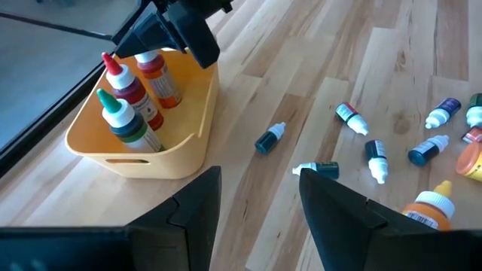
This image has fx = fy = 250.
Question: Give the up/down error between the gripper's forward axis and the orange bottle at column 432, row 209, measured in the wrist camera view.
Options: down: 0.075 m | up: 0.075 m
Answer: down: 0.075 m

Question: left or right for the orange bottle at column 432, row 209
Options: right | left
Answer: right

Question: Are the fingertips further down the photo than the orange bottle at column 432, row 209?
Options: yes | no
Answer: no

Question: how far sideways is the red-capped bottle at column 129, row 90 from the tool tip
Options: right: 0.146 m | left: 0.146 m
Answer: left: 0.146 m

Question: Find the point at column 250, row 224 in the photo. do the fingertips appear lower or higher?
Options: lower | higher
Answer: higher

